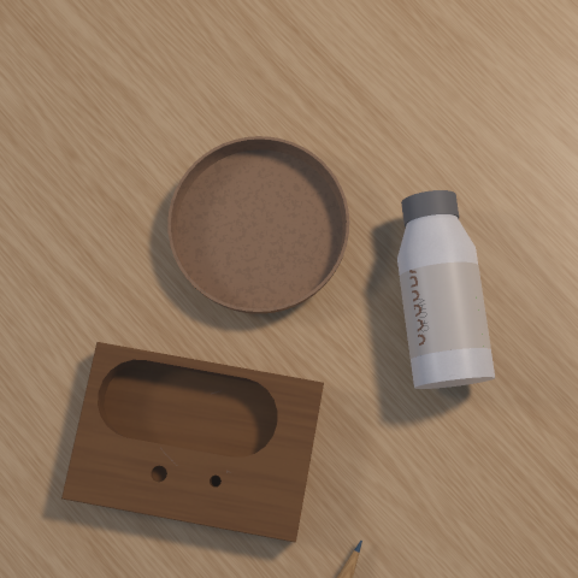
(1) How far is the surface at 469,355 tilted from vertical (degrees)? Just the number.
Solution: 74
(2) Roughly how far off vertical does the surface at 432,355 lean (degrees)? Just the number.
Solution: 55
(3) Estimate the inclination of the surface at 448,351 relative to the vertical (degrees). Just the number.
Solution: 78
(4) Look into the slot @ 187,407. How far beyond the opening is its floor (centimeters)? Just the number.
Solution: 1.7
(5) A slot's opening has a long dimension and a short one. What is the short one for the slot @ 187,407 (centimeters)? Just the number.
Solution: 4.2
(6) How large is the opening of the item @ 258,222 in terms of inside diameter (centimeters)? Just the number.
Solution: 9.6
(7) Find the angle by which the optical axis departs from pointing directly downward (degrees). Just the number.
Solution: 12
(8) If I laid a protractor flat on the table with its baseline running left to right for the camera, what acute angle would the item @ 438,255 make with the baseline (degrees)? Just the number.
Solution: 84
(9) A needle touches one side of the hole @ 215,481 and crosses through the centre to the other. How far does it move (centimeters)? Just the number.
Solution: 0.6
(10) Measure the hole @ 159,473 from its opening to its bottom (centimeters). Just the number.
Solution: 0.6
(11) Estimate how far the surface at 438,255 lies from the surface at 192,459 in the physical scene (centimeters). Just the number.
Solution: 16.6
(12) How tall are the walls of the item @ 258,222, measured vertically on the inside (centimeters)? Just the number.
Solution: 1.3
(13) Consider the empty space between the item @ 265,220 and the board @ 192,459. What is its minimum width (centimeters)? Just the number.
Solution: 3.1
